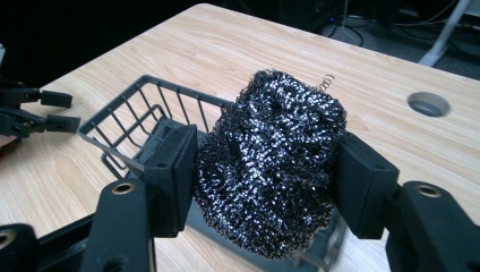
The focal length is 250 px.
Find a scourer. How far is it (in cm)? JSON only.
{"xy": [267, 150], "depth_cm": 8.0}
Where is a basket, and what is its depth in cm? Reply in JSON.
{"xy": [157, 105], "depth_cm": 29.5}
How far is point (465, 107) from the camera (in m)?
0.317
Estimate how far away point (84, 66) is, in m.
0.493
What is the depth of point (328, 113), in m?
0.080
